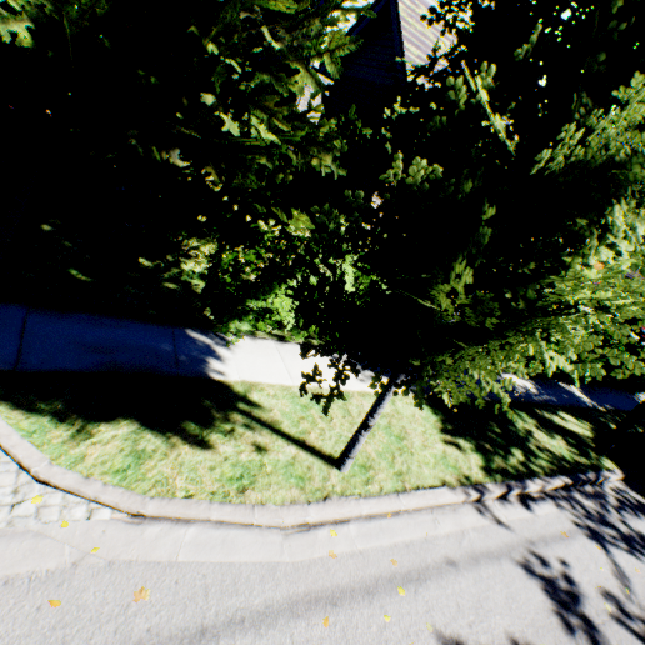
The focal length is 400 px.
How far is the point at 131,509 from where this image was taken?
3576 millimetres

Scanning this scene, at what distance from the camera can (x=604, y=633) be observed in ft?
15.2

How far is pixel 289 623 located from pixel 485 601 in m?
2.35

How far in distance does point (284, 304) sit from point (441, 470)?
3459 millimetres

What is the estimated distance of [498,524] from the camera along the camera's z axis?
5.50 m

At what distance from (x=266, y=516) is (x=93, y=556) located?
1.48 m

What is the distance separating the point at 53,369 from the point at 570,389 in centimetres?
1267

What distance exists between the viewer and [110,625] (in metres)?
2.90

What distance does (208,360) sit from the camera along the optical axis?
572cm

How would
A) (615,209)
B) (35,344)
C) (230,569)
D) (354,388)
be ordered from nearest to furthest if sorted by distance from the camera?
(615,209)
(230,569)
(35,344)
(354,388)

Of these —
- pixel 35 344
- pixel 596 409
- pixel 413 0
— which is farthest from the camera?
pixel 596 409

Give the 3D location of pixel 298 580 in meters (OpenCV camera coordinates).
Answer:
(-0.22, 2.39, 3.73)

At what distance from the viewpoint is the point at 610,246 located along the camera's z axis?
122 inches

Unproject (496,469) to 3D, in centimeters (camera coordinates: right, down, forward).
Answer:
(285, 239, 643)

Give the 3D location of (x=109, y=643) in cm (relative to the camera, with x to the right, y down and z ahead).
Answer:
(-145, 220, 282)

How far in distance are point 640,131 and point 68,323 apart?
243 inches

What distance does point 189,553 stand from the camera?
3.52 m

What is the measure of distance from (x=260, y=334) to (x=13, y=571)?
441cm

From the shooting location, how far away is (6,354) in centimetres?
440

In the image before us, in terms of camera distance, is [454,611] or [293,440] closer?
[454,611]

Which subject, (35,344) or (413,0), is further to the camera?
(413,0)

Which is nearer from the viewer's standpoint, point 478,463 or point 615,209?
point 615,209

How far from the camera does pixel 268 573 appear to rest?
3668 millimetres
